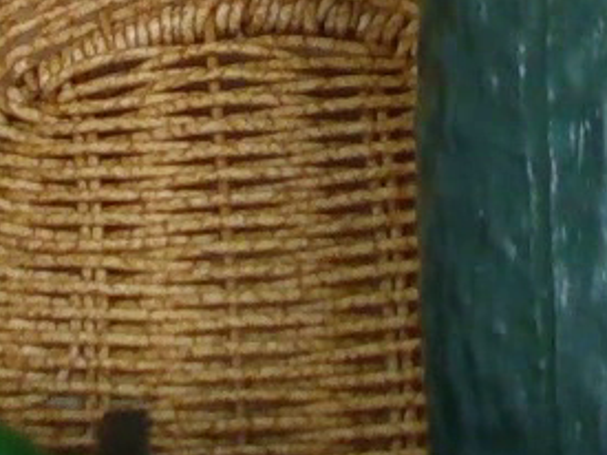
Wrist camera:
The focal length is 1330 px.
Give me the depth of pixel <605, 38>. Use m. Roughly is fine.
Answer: 0.16
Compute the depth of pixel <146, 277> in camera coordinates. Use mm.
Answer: 262
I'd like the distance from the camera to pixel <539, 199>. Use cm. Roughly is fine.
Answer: 16
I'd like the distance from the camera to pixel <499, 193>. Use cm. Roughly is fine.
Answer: 16
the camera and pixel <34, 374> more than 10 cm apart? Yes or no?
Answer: Yes
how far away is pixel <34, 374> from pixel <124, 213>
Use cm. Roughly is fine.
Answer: 4
